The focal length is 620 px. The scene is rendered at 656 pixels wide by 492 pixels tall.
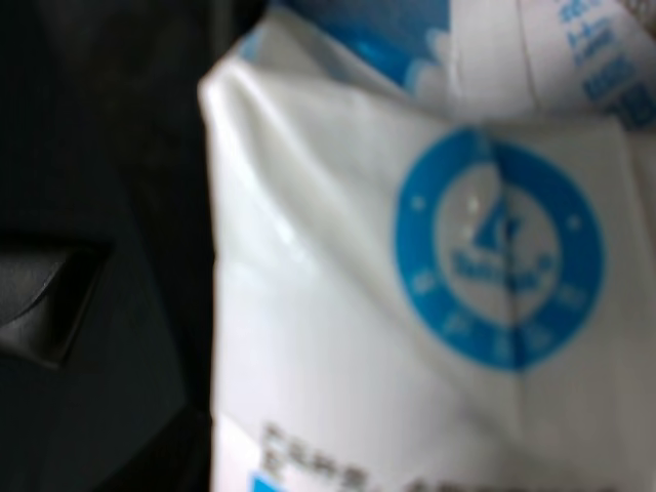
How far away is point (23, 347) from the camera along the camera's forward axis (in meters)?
0.368

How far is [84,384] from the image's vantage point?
0.374m

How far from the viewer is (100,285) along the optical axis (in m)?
0.389

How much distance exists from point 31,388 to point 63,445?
1.54 inches

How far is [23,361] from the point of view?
378mm

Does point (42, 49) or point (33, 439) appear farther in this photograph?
point (42, 49)

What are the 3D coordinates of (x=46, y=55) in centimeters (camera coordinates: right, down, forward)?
(-19.1, -12.7, 42.8)

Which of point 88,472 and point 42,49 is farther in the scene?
point 42,49

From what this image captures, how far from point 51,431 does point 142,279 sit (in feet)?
0.331

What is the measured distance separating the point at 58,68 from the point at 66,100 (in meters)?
0.025

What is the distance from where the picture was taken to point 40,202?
40.2cm

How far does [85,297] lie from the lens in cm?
38.5

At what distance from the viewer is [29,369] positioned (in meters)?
0.377

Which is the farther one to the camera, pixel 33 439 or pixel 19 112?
pixel 19 112

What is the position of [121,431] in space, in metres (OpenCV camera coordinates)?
(-0.120, 0.110, 0.367)

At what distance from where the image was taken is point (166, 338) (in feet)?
1.249

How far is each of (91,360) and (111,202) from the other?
0.325 ft

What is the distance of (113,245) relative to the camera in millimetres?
394

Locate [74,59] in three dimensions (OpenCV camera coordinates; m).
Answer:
(-0.166, -0.120, 0.413)

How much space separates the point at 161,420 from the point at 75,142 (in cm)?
18.8

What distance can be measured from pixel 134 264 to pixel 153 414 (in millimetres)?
92
